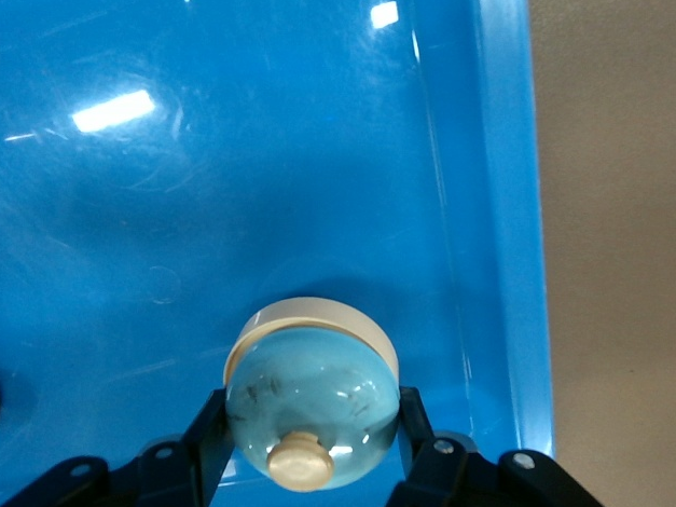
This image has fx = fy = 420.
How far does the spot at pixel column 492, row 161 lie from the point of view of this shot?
0.118 metres
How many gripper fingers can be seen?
Two
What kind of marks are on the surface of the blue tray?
Fine scratches and scuffs
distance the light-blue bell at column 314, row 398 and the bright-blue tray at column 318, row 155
0.081 metres
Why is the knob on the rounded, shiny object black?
The knob isn't black; it is a pale tan colour.
